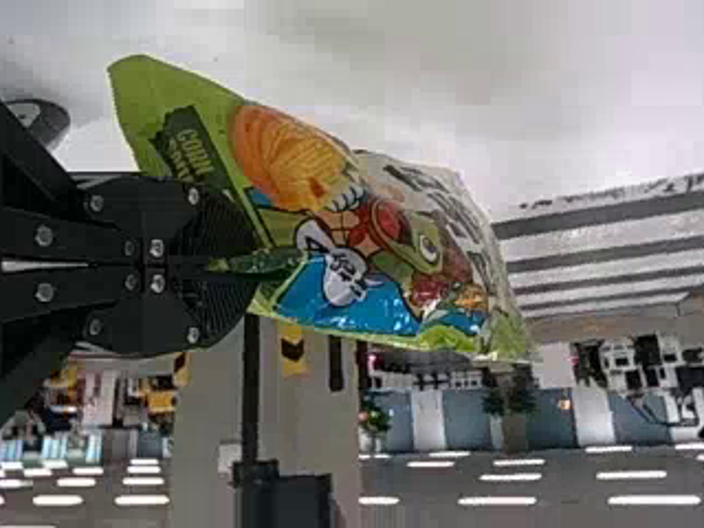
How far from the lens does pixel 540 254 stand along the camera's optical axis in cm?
329.6

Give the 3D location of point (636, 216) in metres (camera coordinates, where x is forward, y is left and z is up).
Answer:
(2.631, -1.667, 0.278)

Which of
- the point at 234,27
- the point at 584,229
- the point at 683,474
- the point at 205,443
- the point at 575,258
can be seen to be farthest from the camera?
the point at 683,474

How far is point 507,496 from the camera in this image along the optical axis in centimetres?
788.5

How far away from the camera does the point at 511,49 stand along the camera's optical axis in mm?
298

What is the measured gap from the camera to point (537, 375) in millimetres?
8187

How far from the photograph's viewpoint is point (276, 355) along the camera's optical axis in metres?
2.387

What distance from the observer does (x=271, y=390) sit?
2.330 metres

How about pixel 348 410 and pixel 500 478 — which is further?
pixel 500 478

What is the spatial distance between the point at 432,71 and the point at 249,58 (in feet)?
0.392

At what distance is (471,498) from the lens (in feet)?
26.191

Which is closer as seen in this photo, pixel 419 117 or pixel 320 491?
pixel 419 117

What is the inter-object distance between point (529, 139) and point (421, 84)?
0.411ft

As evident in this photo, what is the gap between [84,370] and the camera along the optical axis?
29.607 feet

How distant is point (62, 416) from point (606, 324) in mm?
9851

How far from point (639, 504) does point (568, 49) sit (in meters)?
8.354

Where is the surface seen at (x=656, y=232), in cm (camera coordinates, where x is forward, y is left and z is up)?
(289.5, -197.2, 20.8)
